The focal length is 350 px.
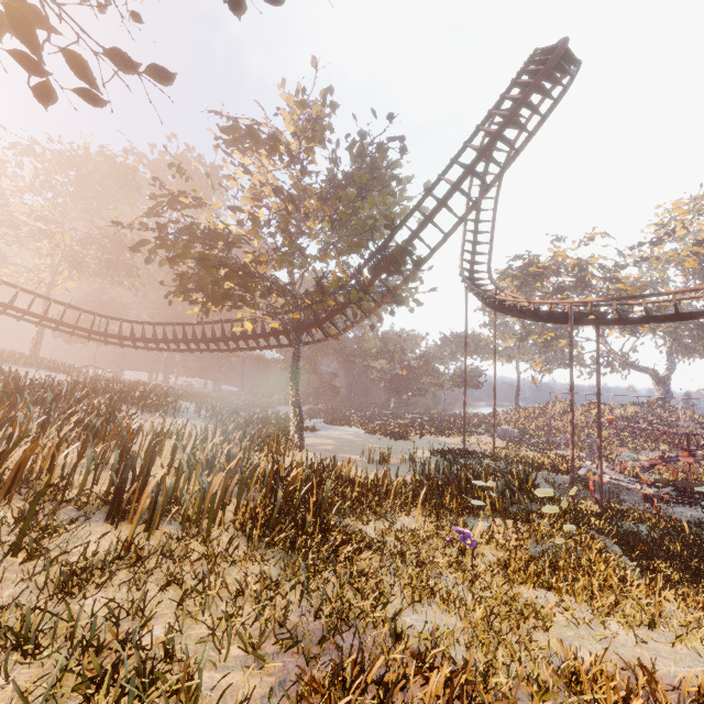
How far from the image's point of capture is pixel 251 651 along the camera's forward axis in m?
3.55

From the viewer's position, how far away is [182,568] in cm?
462

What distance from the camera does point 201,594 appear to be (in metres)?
4.32

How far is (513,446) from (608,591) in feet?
92.9

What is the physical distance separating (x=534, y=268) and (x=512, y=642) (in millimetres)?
48338

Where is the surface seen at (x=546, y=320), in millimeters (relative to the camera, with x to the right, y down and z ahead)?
(10264, -1657, 18609)

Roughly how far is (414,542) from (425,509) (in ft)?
12.1

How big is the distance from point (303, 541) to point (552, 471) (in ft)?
70.7

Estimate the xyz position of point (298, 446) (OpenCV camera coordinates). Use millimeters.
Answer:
(-3064, 5402, 20219)

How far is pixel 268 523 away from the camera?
7.07 m

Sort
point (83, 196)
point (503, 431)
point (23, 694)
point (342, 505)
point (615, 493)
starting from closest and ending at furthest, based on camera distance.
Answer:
point (23, 694)
point (342, 505)
point (615, 493)
point (83, 196)
point (503, 431)

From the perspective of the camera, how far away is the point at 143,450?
37.8ft

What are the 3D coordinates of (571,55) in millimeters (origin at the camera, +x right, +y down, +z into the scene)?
(10287, -13896, 16500)

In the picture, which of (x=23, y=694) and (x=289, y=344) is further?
(x=289, y=344)

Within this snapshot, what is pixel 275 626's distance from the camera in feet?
13.5

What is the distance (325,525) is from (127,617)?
4.40m

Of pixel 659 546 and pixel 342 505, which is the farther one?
pixel 659 546

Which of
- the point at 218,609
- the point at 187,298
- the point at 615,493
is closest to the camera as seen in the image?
the point at 218,609

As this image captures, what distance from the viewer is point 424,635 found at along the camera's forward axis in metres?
4.48

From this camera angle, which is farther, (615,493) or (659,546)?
(615,493)

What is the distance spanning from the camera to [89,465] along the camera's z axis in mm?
6441

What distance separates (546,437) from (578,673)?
156ft

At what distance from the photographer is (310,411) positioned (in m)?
54.6
